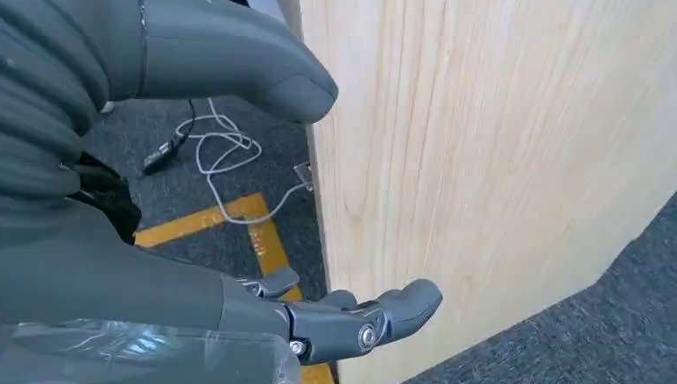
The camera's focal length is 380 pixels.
Input: From the camera, how far is point 587,4?
Output: approximately 27.0 cm
Input: does the wooden panel at 493,138 sit further than 50 cm away from the lens
Write 1 for yes and 0 for no.
Output: 0
Input: distance from camera to point 288,145?
Output: approximately 110.6 cm
Input: Given 30 cm, is point 570,152 nearer the camera than that? Write 1 for yes and 0 for no.
Output: 0
